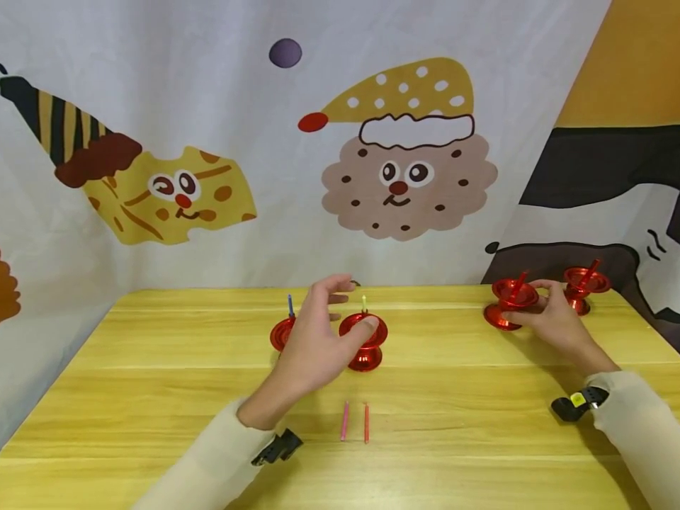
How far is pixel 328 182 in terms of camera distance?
1.666 feet

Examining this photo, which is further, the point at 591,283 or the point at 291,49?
the point at 591,283

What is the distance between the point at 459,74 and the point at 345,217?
272 millimetres

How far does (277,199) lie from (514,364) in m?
0.483

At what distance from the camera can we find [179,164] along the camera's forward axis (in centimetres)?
48.2

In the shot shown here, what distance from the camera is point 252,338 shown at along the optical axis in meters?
0.572

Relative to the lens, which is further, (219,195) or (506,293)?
(506,293)

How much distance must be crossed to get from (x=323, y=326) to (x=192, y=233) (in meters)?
0.359

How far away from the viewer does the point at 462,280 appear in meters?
0.698

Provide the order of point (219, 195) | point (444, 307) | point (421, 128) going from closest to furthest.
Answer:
point (421, 128) < point (219, 195) < point (444, 307)

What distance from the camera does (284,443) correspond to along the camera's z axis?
34.3 centimetres

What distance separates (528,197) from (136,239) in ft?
2.202

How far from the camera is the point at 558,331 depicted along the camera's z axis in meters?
0.485

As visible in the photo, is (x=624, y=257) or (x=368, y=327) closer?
(x=368, y=327)

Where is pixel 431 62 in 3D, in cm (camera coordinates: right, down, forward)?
(10.9, -25.3, 39.5)

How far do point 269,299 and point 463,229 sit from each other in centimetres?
40.1

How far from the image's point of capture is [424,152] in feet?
1.577

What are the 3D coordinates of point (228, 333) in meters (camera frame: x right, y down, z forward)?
(-0.197, 0.153, 0.585)

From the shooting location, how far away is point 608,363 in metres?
0.433

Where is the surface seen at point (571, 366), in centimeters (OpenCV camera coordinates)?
(37.1, 19.8, 52.9)

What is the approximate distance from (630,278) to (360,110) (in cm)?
64.8

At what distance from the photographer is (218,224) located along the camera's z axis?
566 mm

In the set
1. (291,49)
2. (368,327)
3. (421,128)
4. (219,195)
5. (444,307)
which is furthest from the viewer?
(444,307)
